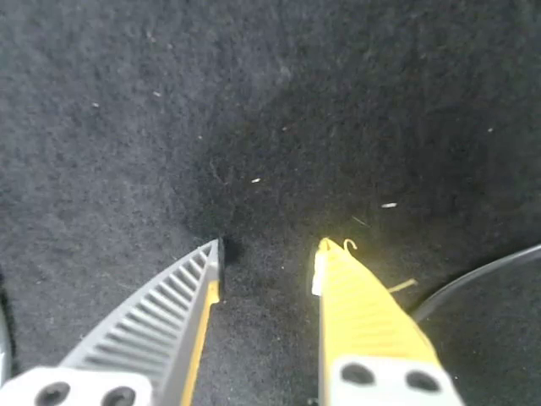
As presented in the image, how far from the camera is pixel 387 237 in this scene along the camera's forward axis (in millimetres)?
117

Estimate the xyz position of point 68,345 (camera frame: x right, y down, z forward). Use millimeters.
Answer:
(-65, 50, 132)

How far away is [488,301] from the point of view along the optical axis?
0.424 ft

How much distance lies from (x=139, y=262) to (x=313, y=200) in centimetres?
5.6

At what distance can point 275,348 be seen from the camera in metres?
0.135

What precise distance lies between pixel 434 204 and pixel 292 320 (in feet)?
0.192

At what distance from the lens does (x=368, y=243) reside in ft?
0.386

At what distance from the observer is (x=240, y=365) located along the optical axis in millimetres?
138

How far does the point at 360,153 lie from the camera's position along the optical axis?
10.4 centimetres

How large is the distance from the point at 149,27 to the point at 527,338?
158 mm

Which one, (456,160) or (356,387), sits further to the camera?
(456,160)

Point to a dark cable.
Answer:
(495, 264)

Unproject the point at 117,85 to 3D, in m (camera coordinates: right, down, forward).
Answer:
(-0.035, -0.027, 0.094)

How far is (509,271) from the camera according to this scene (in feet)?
0.407

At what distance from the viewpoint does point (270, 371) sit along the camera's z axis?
0.458 feet

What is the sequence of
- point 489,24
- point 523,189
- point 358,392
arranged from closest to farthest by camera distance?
1. point 358,392
2. point 489,24
3. point 523,189

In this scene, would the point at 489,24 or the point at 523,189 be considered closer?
the point at 489,24

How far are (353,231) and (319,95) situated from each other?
0.042 m
